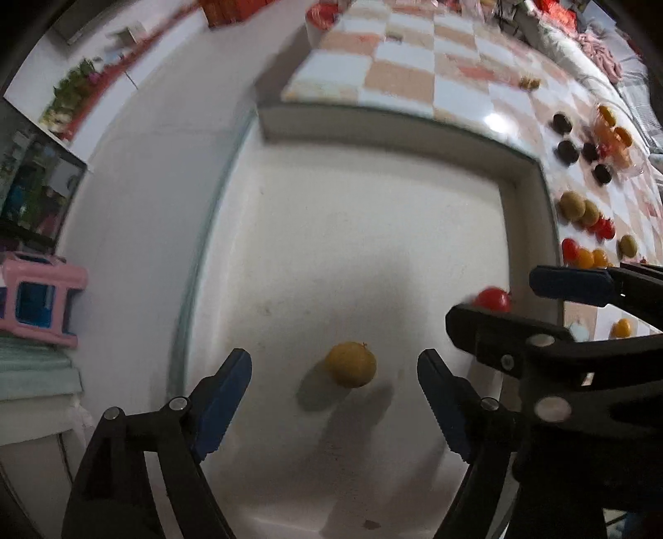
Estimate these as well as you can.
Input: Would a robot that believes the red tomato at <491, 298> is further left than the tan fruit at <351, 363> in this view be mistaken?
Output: yes
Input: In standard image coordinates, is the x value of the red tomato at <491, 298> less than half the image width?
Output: no
